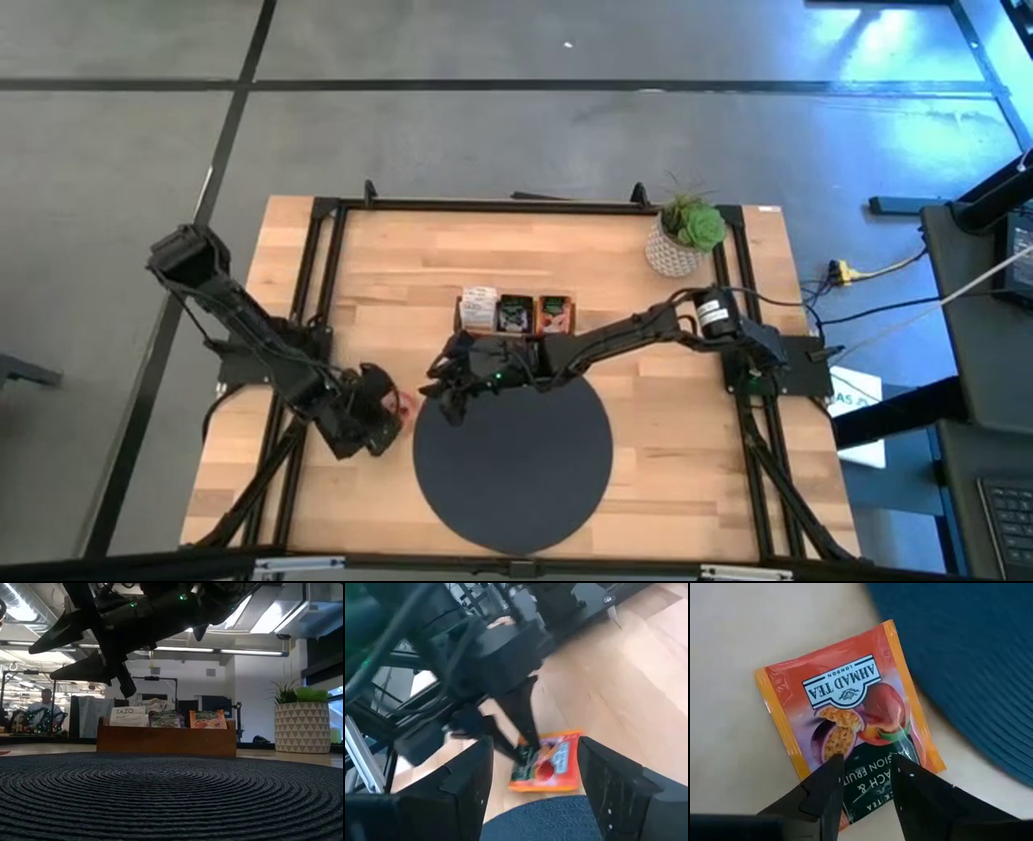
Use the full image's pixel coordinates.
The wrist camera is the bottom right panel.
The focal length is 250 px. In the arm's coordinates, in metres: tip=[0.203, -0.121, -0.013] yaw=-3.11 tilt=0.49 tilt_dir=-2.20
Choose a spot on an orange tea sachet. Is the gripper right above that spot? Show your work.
Orange tea sachet: pixel (846, 727)
Going straight down, the gripper lands at: (859, 764)
Offset right in the image: about -0.007 m
Offset up in the image: about 0.016 m
Image right, in the arm's axes = (cos(yaw), sin(yaw)) = (cos(-3.11), sin(-3.11)) = (-1.000, -0.032)
Image up, in the arm's axes = (-sin(yaw), cos(yaw)) = (0.032, -1.000)
Move = offset right * image right + offset up * image up = -0.007 * (-1.000, -0.032) + 0.016 * (0.032, -1.000) = (0.008, -0.016) m
Goal = tip + move = (0.203, -0.121) + (0.008, -0.016) = (0.211, -0.137) m
Distance to move = sqrt(0.008^2 + (-0.016)^2) = 0.018 m
Lined up (within 0.02 m)? 0.018 < 0.02, so yes
